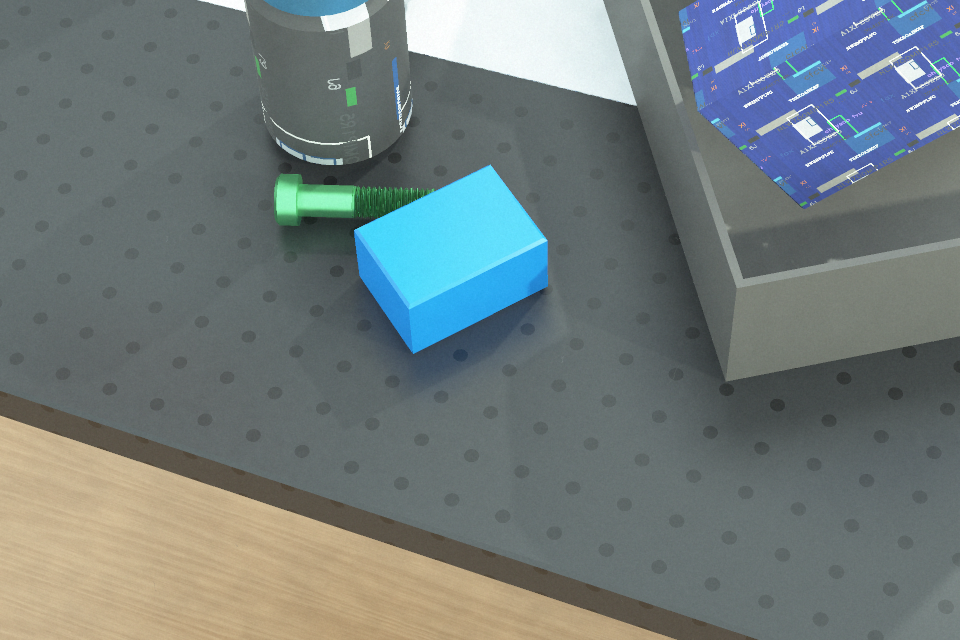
3D distance between pixel (x=405, y=228) and the bolt located at (x=335, y=200): 5.2 cm.
depth of the bolt located at (x=335, y=200): 106.6 cm.
the block located at (x=452, y=258) depth from viewpoint: 102.0 cm.
pixel (x=279, y=16) z distance from camera: 101.5 cm.
pixel (x=850, y=65) → the block located at (x=452, y=258) length: 20.0 cm.
pixel (x=681, y=58) depth from viewpoint: 112.9 cm.
lens-to-pixel (x=405, y=228) distance: 103.0 cm.
d(pixel (x=279, y=16), pixel (x=337, y=176)): 10.9 cm.
